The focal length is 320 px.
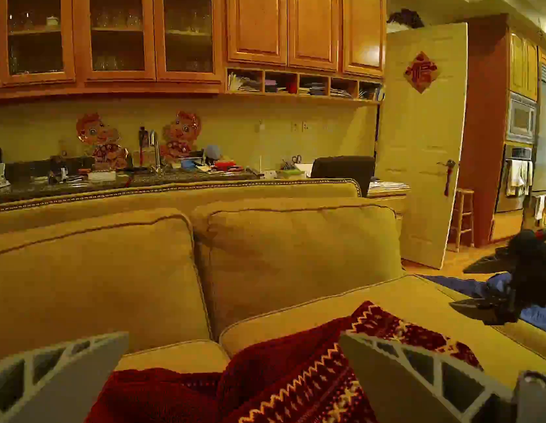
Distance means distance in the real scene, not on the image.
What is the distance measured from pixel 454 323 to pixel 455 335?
52mm

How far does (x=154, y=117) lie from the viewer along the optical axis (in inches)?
82.51

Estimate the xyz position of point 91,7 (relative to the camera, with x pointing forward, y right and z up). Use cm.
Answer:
(158.3, -97.6, 116.0)

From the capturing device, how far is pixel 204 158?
83.72 inches

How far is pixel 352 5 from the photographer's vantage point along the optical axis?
233.7 cm

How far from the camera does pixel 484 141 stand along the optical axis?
3181 millimetres

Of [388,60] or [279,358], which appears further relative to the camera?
[388,60]

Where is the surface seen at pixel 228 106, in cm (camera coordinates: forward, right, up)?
(231.2, -30.4, 76.0)

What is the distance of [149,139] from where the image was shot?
2025 mm

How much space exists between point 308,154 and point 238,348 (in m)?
2.27

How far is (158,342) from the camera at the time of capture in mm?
582

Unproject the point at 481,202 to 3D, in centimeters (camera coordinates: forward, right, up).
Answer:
(325.2, 214.5, 11.2)

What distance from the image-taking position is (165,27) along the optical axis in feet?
5.90

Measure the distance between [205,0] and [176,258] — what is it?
1.83 metres

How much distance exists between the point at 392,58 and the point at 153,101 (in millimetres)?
2052

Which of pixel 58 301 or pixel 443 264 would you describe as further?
pixel 443 264

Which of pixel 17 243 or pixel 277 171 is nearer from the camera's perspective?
pixel 17 243

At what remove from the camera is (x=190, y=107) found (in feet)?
7.19

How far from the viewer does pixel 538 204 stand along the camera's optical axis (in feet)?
12.05

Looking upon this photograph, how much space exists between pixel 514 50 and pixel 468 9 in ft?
2.01

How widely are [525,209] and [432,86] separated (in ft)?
6.97

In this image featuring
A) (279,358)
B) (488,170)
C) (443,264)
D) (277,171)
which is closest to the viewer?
(279,358)

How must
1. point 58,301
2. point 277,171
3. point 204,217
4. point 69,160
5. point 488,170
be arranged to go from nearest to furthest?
point 58,301
point 204,217
point 69,160
point 277,171
point 488,170
